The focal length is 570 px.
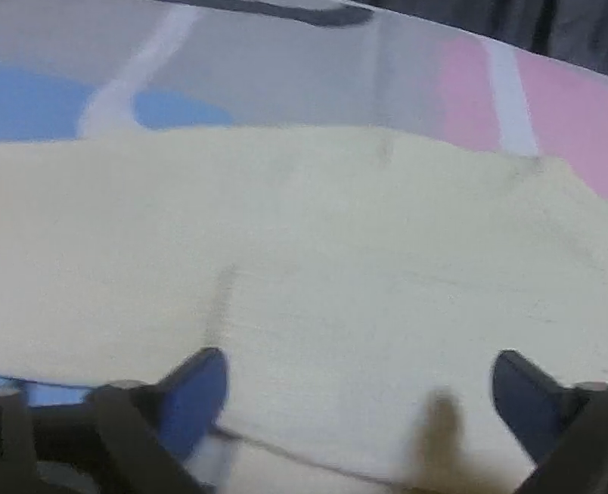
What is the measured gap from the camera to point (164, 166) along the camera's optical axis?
25.7 centimetres

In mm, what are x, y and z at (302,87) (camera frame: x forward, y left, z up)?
(321, 2, 93)

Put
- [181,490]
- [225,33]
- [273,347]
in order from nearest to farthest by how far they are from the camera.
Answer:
[181,490], [273,347], [225,33]

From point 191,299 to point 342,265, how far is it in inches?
2.42

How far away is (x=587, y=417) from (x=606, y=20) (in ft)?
4.027

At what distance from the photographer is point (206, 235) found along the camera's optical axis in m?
0.230

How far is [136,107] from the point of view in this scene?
0.290 metres

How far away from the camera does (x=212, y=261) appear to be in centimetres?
22.1

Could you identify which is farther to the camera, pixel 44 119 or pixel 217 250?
pixel 44 119

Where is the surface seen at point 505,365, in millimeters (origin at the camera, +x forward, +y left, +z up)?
(132, -50, -30)

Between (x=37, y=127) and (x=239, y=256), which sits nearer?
(x=239, y=256)

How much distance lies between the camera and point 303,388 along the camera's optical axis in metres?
0.183

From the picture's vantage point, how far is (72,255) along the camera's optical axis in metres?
0.215

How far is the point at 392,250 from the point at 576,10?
109.6 centimetres

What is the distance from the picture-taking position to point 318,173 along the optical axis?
0.865 feet

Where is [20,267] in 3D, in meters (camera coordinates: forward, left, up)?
(0.207, 0.114, -0.009)

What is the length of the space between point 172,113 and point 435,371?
191mm

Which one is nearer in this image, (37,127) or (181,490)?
(181,490)

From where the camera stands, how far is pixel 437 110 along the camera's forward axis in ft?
1.057

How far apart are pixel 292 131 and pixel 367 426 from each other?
0.161m

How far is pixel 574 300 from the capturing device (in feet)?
0.732

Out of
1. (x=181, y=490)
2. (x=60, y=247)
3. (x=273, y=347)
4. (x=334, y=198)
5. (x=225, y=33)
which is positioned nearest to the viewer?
(x=181, y=490)

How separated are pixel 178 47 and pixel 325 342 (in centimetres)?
23.2
